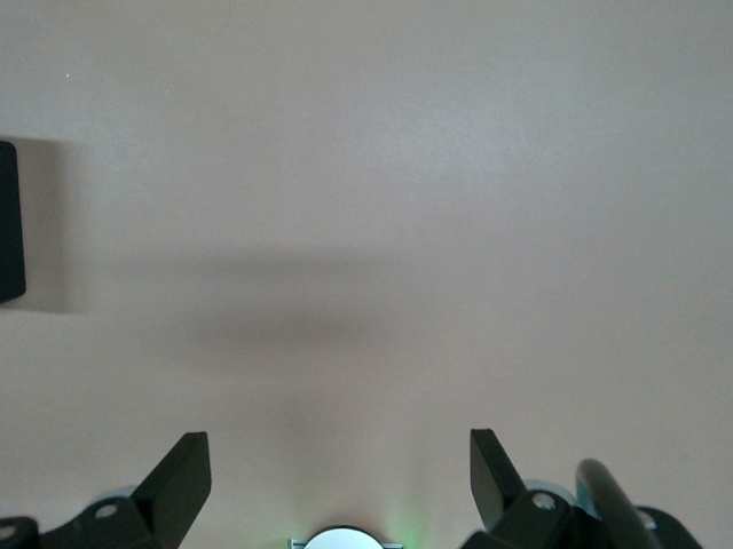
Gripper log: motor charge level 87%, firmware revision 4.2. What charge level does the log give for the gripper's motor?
The log gives a charge level of 87%.
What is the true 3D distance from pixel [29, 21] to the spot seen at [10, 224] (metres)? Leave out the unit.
0.273
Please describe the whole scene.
A plain, greyish surface fills most of the view, with soft shadows across it. Black gripper parts reach in from the bottom left and bottom right, with a pale rounded piece between them at the bottom edge. Part of a dark object with rounded corners shows at the left edge.
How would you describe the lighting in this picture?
Dim and soft, with faint blurry shadows.
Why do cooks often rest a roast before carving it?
Resting lets the juices settle back through the meat, so less runs out when it is cut.
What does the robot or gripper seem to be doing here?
The gripper seems to be held open over a mostly bare surface, but no clear task can be made out.
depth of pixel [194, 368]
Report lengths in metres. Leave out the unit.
0.677
